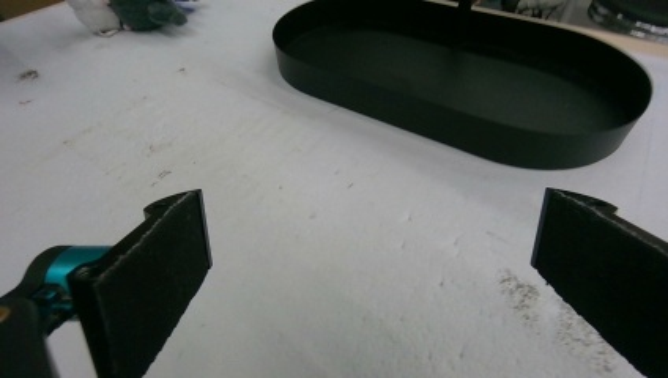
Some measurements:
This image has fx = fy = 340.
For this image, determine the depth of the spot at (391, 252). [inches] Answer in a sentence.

The spot at (391, 252) lies at roughly 7.1 inches from the camera.

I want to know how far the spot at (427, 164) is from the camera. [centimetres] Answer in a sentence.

From the viewpoint of this photo, the spot at (427, 164) is 22.4 centimetres away.

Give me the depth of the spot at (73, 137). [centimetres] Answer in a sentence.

In camera coordinates, the spot at (73, 137) has a depth of 26.5 centimetres.

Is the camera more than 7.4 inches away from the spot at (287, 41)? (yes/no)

Yes.

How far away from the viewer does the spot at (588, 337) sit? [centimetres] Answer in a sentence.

Seen from the camera, the spot at (588, 337) lies at a depth of 14.8 centimetres.

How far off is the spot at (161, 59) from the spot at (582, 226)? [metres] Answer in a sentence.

A straight line from the spot at (582, 226) to the spot at (161, 59) would be 0.380 metres long.

